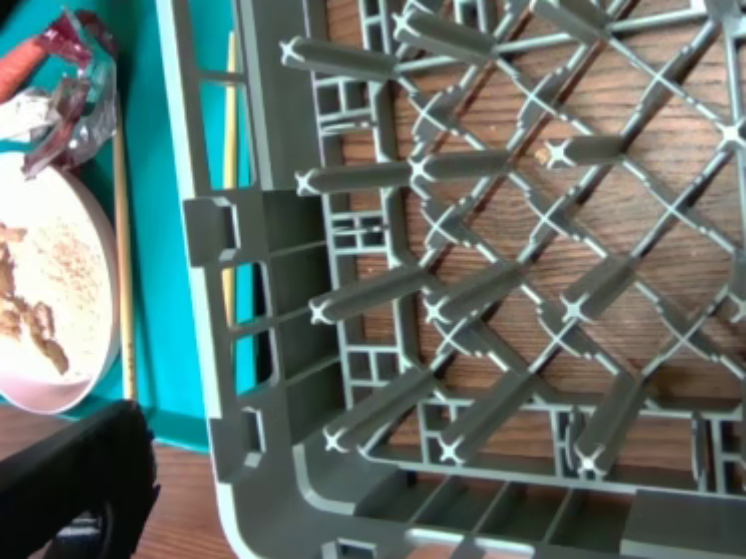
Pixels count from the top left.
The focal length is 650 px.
Q1. On which side, left or right, of the fingers is the red wrapper at (75, 113)? Answer in JSON.
A1. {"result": "left"}

Q2. would 60 cm of forward travel leave the gripper short of the red wrapper at (75, 113)
Answer in JSON.
A2. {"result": false}

